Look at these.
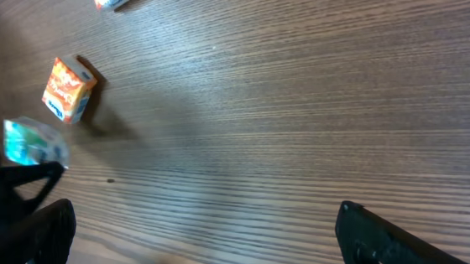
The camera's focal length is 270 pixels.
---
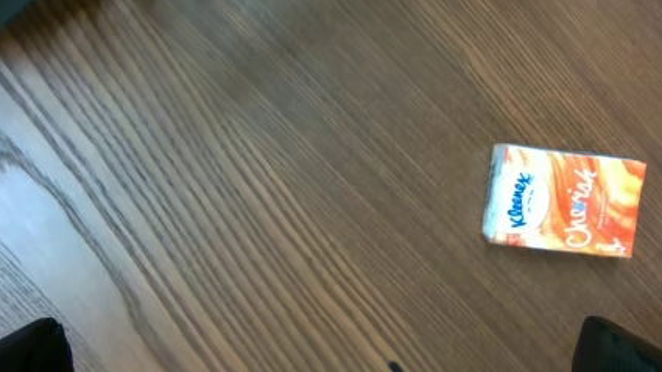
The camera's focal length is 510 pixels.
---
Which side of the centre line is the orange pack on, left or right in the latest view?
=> right
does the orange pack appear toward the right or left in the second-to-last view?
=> left
